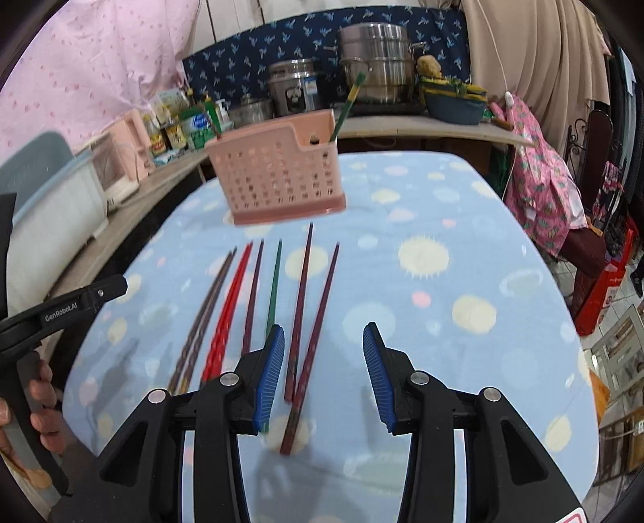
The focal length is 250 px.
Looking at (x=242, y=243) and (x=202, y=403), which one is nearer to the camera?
(x=202, y=403)

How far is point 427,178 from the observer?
0.41 meters

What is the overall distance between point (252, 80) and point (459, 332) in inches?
53.37

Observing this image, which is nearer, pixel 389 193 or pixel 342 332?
pixel 342 332

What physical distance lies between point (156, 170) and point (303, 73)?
64.4 cm

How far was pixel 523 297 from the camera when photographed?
0.663 ft

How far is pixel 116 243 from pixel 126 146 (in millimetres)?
443

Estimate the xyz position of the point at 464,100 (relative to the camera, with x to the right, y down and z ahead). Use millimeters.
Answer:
(436, -526, 544)

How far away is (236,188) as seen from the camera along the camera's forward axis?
34.5cm

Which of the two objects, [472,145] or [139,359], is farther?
[472,145]

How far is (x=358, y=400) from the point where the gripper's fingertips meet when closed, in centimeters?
8.4

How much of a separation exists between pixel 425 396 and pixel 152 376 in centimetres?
27.7

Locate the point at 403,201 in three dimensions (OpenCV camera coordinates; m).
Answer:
(0.123, -0.106, 0.360)

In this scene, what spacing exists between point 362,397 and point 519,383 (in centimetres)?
14.0

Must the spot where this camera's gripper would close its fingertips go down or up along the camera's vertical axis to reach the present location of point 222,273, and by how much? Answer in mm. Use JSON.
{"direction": "up", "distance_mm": 32}

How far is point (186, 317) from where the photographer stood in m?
0.27

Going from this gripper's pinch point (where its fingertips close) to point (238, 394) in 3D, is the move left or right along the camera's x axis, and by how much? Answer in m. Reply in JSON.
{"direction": "left", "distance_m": 0.029}

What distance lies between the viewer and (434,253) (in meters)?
0.27

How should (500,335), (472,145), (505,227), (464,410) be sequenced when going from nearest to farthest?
(464,410) → (500,335) → (505,227) → (472,145)

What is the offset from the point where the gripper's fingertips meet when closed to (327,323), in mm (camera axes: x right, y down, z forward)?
(2, 14, 103)

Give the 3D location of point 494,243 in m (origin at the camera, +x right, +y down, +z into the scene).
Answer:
(0.220, -0.035, 0.265)

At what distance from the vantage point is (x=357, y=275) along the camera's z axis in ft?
0.88

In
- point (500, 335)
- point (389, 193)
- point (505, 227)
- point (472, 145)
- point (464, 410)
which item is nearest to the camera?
point (464, 410)

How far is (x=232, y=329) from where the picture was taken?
245mm

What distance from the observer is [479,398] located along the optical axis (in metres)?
0.06

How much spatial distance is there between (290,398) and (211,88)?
145.4cm

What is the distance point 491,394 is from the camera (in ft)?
0.20
